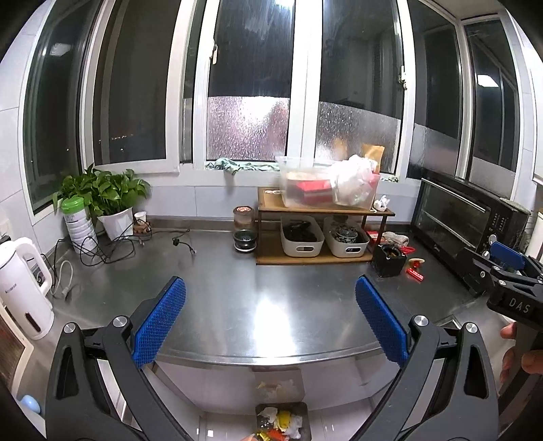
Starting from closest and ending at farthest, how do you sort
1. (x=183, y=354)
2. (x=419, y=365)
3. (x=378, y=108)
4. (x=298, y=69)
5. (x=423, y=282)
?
(x=419, y=365)
(x=183, y=354)
(x=423, y=282)
(x=298, y=69)
(x=378, y=108)

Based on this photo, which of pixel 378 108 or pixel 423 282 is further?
pixel 378 108

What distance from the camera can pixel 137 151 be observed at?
714mm

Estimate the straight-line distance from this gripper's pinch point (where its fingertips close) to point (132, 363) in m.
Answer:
0.10

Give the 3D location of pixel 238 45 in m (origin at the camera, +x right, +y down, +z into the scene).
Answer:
(-0.133, -0.684, 0.606)

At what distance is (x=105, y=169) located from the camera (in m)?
0.71

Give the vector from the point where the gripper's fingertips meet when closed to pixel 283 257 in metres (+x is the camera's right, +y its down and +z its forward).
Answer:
(0.042, 0.097, 0.579)

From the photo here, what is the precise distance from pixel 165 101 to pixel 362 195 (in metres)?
0.81

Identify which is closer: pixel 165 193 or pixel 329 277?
pixel 329 277

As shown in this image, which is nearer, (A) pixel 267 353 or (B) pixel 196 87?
(A) pixel 267 353

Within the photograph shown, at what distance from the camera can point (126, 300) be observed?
1.484 feet

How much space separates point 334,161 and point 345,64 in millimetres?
447

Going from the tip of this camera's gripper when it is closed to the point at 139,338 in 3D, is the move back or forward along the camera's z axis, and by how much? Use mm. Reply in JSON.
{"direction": "back", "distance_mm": 70}

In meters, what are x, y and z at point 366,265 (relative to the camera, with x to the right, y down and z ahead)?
(0.342, 0.169, 0.683)

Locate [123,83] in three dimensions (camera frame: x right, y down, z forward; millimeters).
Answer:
(-635, -579, 576)

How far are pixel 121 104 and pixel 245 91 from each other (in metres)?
0.55

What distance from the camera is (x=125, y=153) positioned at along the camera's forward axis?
71.0 centimetres

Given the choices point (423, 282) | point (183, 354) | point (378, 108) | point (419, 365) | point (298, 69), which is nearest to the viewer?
point (419, 365)

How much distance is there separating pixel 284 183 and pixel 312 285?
0.32 meters

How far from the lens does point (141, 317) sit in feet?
0.23

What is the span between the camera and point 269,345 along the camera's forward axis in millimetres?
400

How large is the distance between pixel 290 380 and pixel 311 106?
0.94m

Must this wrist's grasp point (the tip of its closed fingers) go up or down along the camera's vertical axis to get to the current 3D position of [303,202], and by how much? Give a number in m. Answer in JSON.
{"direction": "up", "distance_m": 0.085}

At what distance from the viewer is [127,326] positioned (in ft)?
0.20

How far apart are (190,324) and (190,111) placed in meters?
0.74

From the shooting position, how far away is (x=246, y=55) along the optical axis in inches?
24.76

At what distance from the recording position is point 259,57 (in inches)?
25.10
